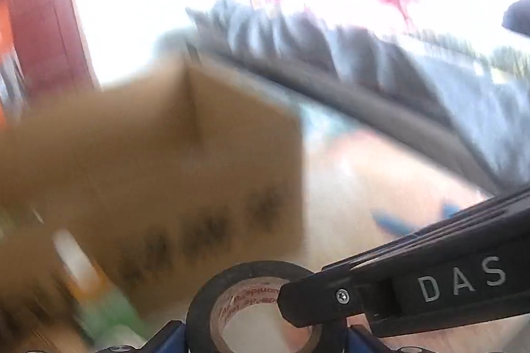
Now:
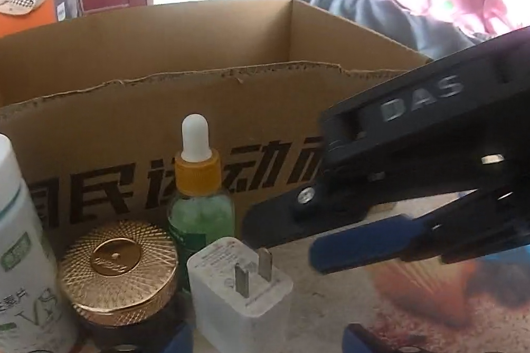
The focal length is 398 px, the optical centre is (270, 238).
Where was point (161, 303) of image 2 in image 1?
out of view
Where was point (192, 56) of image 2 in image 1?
[106, 142]
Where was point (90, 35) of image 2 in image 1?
[8, 146]
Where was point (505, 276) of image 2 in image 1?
hidden
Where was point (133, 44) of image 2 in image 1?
[49, 144]
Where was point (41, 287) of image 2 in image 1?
out of view
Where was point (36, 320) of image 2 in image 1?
out of view
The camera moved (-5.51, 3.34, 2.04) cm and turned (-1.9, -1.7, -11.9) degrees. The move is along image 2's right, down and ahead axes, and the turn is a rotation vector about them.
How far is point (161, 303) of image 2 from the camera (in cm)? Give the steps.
In image 1: out of view, so can't triangulate
Depth by eye ~ 16.3 cm
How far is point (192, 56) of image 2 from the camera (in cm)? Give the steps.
In image 1: (106, 142)
Lens distortion: too large to triangulate
Depth by eye ~ 34.5 cm
